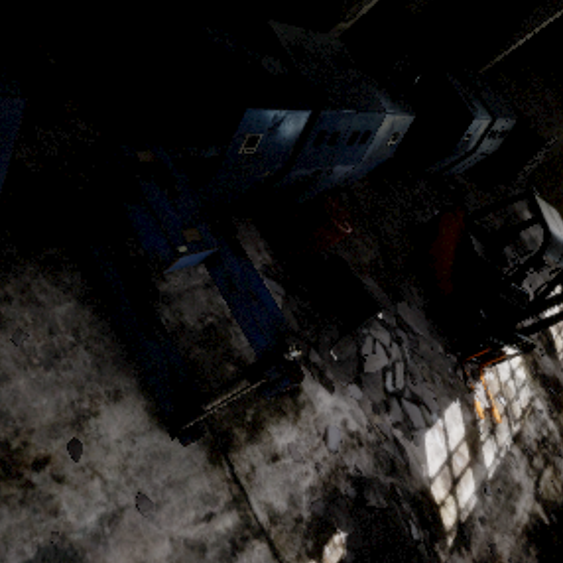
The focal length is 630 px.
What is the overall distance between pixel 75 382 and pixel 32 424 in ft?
1.95

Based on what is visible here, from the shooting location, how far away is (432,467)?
932 centimetres

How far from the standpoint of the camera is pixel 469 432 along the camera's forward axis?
10.7m

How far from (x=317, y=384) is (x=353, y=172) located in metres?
4.16

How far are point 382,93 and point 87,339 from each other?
6.57m

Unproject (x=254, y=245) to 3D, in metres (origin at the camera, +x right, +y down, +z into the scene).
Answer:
(-0.40, -0.51, 8.75)

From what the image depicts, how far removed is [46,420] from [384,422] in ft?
16.9

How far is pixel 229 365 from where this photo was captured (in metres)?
7.21

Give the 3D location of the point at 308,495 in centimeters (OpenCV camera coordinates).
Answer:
(26, 238, 715)

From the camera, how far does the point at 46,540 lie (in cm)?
475

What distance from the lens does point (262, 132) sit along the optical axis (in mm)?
7244

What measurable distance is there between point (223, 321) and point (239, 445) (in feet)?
4.91

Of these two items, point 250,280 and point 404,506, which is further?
point 404,506

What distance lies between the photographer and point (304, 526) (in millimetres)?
6870

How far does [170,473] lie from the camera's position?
590cm

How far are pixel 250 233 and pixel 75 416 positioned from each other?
4.10 metres

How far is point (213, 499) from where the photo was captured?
614 centimetres

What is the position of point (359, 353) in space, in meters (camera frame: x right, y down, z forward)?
(1.05, 1.01, 9.07)

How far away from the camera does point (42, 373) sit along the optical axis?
17.6 ft
